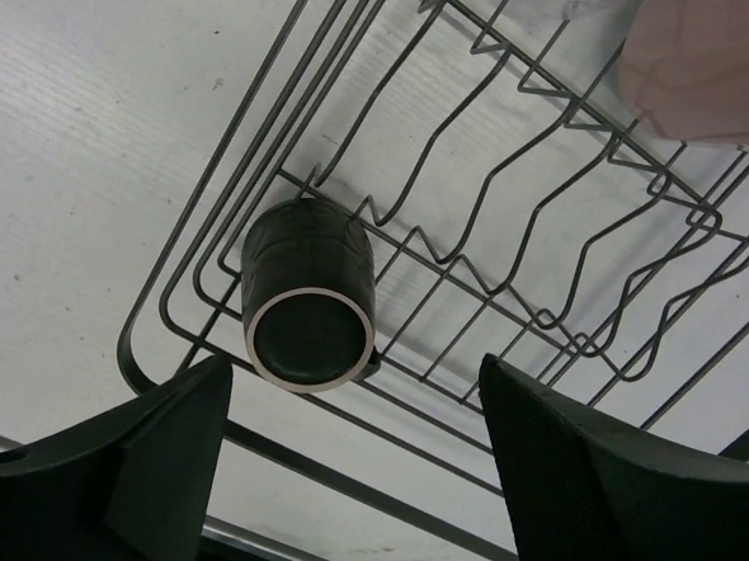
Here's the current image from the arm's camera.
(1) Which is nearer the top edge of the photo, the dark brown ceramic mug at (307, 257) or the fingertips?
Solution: the dark brown ceramic mug at (307, 257)
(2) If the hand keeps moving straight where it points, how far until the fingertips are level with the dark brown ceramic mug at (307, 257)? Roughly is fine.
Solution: approximately 55 mm
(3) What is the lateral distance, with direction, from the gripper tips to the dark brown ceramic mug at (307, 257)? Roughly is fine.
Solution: left 17 mm
